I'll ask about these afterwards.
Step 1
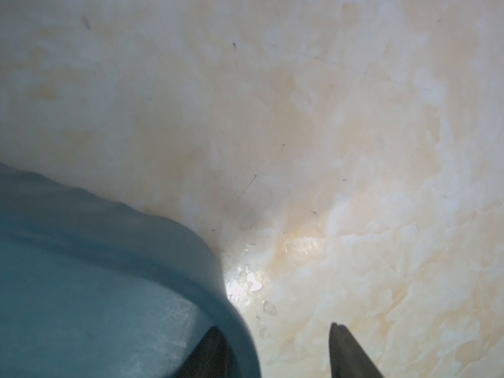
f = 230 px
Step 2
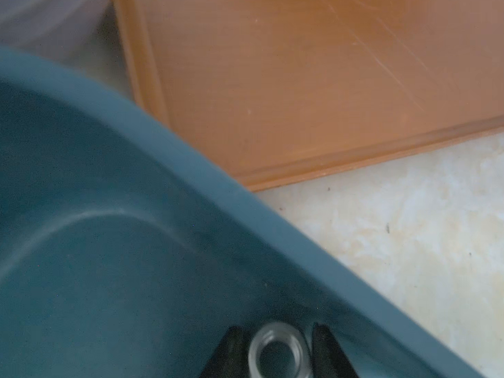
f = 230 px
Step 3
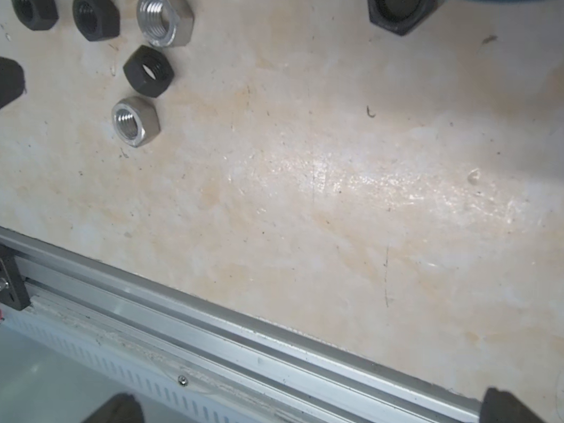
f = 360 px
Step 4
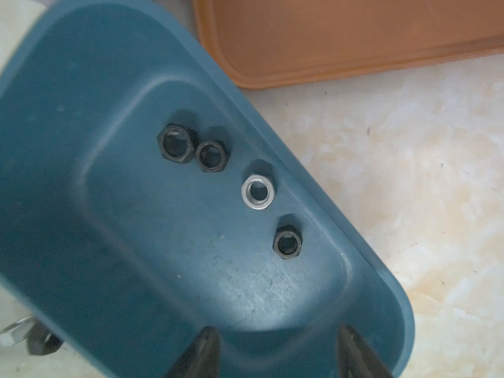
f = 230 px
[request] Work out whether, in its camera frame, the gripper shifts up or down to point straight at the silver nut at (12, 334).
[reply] Down.
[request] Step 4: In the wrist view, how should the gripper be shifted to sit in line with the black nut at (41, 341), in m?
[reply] 0.202 m to the left and 0.099 m down.
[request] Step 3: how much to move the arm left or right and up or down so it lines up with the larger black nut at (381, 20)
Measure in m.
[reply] 0.024 m to the right and 0.082 m up.
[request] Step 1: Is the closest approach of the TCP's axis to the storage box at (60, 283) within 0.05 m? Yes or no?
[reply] No.
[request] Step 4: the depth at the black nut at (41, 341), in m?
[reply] 0.194 m.
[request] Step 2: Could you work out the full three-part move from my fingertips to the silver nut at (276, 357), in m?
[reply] 0.002 m to the left, 0.007 m down and 0.006 m back.
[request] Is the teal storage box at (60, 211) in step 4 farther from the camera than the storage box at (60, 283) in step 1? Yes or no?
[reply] Yes.
